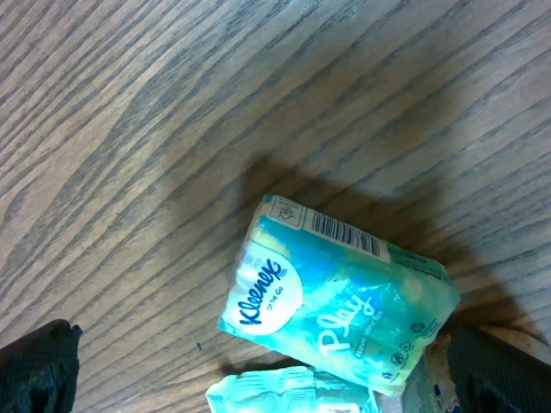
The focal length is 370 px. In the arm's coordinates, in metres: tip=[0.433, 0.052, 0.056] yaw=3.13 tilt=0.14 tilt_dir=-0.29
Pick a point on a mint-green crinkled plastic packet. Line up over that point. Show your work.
Mint-green crinkled plastic packet: pixel (340, 299)
Where the gripper would land: (285, 269)
Offset right in the image ≈ 0.019 m
Offset up in the image ≈ -0.010 m
Image right, in the arm's axes = (cos(yaw), sin(yaw)) = (cos(3.13), sin(3.13)) = (-1.000, 0.012)
Image up, in the arm's axes = (-sin(yaw), cos(yaw)) = (-0.012, -1.000)
Move = offset right · image right + offset up · image up = 0.019 · (-1.000, 0.012) + (-0.010) · (-0.012, -1.000) = (-0.019, 0.010) m
Goal = tip + move = (0.433, 0.052) + (-0.019, 0.010) = (0.414, 0.062) m
Length of the move = √((-0.019)² + 0.010²) = 0.021 m
Lined up before the move (within 0.02 m)? 0.021 ≥ 0.02, so no
